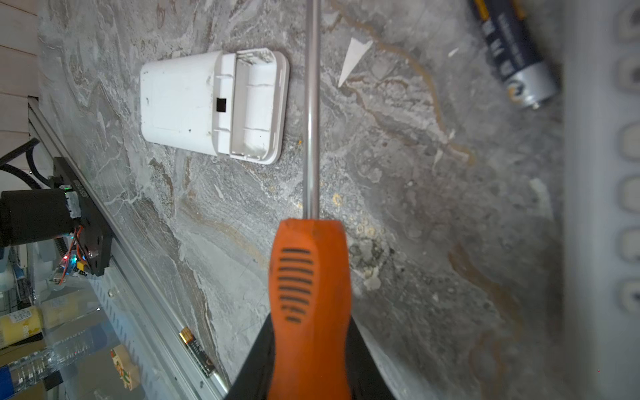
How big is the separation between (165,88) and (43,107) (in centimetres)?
44.2

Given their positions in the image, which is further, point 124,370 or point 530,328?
point 124,370

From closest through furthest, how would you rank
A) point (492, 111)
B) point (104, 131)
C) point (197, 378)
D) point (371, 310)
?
point (492, 111)
point (371, 310)
point (197, 378)
point (104, 131)

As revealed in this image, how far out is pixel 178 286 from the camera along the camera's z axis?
0.20 m

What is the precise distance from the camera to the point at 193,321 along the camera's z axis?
0.19m

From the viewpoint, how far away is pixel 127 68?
20.9cm

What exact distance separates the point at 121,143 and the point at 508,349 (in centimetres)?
31.9

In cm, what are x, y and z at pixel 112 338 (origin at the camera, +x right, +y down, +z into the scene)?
(-25.5, 17.6, 29.5)

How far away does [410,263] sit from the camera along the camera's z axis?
0.09 meters

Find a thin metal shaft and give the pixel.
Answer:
(311,153)

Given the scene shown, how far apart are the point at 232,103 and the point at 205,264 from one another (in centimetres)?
11.4

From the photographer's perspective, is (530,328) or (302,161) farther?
(302,161)

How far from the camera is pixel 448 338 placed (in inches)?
3.48

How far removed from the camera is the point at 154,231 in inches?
8.29

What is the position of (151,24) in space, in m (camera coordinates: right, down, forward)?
(-0.124, -0.130, 0.180)

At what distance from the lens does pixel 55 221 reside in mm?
271

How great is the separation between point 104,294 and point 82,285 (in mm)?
100

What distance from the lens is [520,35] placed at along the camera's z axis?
2.53 inches
